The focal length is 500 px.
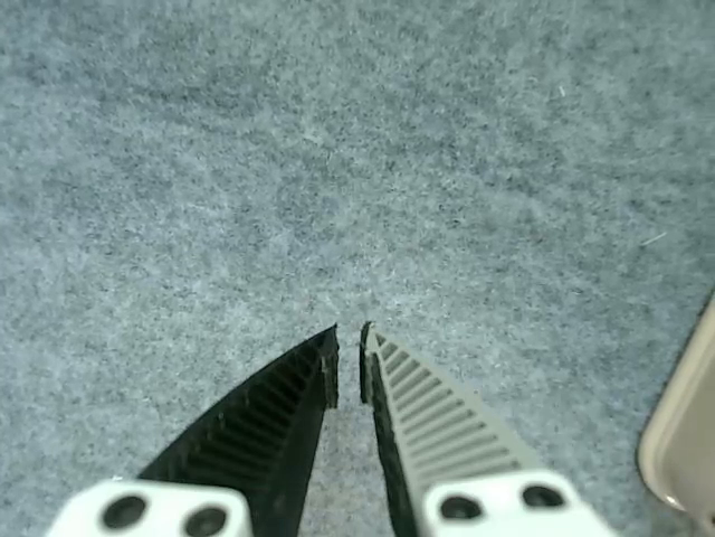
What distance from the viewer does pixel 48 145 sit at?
143 millimetres

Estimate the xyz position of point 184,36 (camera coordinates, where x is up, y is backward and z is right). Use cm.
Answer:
(6.2, -13.5, -4.6)

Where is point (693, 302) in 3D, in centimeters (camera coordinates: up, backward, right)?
(-0.9, -14.0, 9.3)

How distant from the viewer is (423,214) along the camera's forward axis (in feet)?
0.46

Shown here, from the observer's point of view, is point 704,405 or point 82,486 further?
point 82,486

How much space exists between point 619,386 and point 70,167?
169 millimetres

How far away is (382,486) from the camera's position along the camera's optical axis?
0.15 meters

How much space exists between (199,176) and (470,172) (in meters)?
0.07

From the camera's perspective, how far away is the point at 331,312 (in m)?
0.15

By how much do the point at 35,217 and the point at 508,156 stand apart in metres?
0.14

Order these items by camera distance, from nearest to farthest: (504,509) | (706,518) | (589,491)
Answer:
(504,509)
(706,518)
(589,491)

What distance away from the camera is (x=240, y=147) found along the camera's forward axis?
14.0 cm

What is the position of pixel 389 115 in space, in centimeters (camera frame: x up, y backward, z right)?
(4.1, -13.6, 0.9)

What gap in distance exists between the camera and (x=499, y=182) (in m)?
0.14

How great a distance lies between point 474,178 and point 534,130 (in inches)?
0.77

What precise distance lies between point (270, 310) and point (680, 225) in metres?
0.12

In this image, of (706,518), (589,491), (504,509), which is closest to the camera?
(504,509)

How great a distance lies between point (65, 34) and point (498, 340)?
147 mm

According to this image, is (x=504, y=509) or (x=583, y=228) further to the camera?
(x=583, y=228)

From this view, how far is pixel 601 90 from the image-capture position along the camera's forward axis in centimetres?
13.0

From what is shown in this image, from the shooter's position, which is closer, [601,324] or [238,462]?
[238,462]

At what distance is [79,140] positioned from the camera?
5.61 inches

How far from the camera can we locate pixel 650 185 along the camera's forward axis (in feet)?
0.44
